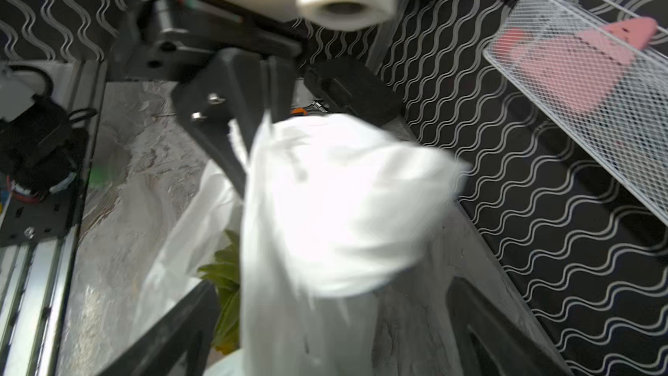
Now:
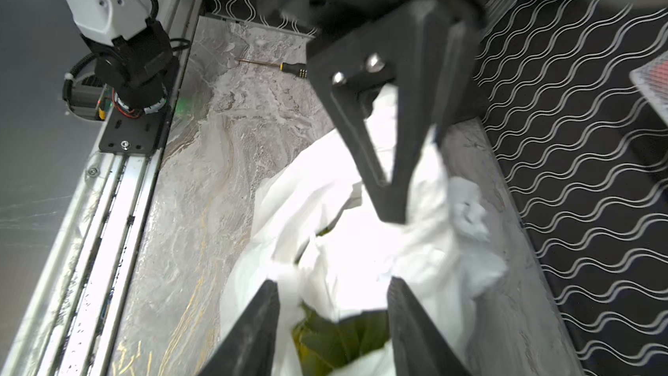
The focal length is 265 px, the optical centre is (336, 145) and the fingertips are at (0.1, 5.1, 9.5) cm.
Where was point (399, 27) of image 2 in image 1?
[217, 70]
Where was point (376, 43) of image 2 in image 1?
[208, 84]
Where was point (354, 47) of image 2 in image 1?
[197, 90]
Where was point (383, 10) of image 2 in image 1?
[204, 60]
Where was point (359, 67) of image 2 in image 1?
[205, 103]
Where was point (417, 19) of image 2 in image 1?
[225, 62]
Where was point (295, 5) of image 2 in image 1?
[137, 70]
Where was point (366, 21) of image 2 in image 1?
[200, 70]
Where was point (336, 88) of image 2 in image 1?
[199, 123]
